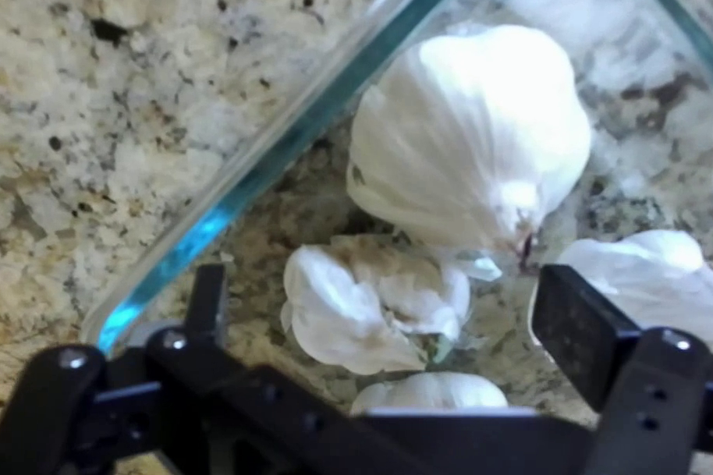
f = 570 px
From this photo, how wide is the garlic bulb at (x=376, y=306)?
1: 11.2 cm
2: 5.3 cm
2
What's the range from the camera to the garlic bulb at (x=376, y=306)?
1: 16.2 cm
2: 9.6 cm
1
